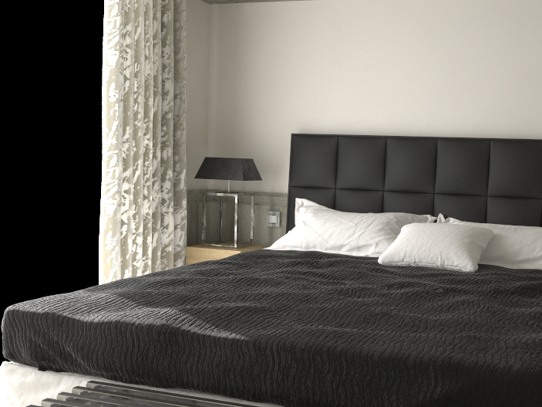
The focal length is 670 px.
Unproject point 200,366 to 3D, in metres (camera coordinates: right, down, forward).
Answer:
(-0.25, 0.59, 2.54)

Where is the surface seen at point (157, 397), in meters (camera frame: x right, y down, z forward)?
(-0.40, 0.70, 2.53)

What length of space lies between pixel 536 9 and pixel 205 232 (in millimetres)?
3246

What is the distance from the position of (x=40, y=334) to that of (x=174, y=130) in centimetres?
267

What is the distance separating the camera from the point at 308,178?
5.35 metres

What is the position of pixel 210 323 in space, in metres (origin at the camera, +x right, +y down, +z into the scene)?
(-0.22, 0.46, 2.64)

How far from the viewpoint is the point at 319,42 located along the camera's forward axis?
17.7ft

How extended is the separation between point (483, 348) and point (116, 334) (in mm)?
1377

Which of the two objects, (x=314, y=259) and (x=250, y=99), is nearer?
(x=314, y=259)

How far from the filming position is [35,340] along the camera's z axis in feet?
9.48

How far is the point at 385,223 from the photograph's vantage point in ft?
15.3

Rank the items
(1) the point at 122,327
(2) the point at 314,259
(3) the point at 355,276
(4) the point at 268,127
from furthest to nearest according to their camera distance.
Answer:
(4) the point at 268,127
(2) the point at 314,259
(3) the point at 355,276
(1) the point at 122,327

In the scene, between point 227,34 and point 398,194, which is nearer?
point 398,194

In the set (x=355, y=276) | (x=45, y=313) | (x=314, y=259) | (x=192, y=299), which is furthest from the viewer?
(x=314, y=259)

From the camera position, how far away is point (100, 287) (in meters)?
3.37

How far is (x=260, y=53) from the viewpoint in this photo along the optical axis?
18.5ft

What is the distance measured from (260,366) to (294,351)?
0.14m

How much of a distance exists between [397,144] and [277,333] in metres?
2.86

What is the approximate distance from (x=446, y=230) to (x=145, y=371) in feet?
7.13

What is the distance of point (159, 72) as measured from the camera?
5.09 metres

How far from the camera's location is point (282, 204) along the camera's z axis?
18.4 ft

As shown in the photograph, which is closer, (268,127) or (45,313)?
(45,313)

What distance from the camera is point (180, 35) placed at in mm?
5270
